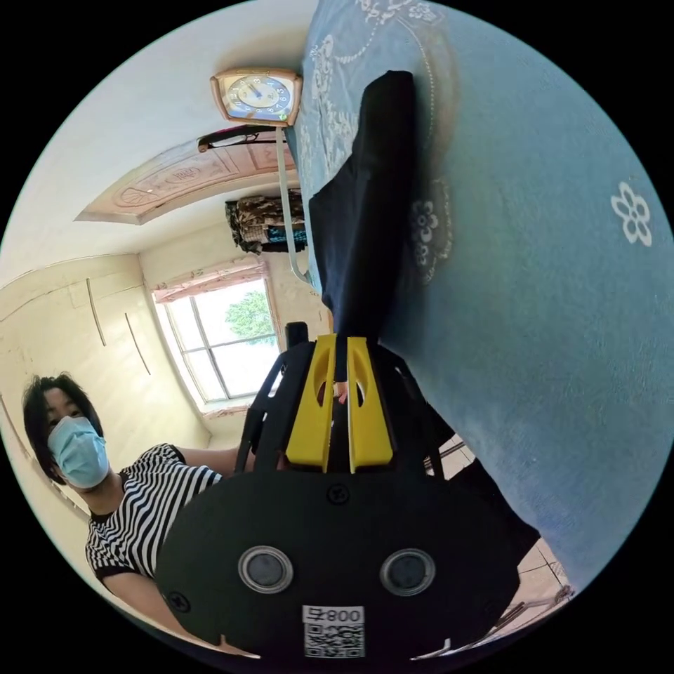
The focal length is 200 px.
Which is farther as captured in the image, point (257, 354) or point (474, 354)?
point (257, 354)

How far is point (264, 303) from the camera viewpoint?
2554mm

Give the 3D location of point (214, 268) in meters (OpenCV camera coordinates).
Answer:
(-1.562, -0.921, 2.070)

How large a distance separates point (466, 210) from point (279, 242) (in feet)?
6.935

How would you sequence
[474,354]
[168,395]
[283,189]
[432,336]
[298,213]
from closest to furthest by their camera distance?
1. [474,354]
2. [432,336]
3. [283,189]
4. [298,213]
5. [168,395]

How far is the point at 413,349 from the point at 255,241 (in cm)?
195.6

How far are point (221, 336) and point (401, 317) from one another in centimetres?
309.0

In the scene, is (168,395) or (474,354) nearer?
(474,354)

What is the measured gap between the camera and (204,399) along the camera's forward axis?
9.925ft

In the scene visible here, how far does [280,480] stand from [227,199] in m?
2.053

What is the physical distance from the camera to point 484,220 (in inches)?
2.60

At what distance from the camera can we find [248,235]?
150.6 centimetres

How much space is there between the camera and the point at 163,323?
224.1 cm

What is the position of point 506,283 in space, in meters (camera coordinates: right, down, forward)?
(0.071, -0.025, 0.064)

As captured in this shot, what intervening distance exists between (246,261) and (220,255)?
36.8 cm

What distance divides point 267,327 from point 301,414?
9.420 ft

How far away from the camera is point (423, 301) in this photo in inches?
5.11

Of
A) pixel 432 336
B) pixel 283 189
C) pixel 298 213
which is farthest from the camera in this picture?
pixel 298 213

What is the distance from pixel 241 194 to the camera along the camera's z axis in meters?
1.285

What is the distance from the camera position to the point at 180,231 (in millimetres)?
1655

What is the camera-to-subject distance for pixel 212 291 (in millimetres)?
2189

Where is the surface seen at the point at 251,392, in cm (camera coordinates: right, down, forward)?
(-153.7, 84.7, 317.7)

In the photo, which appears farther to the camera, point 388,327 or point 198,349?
point 198,349
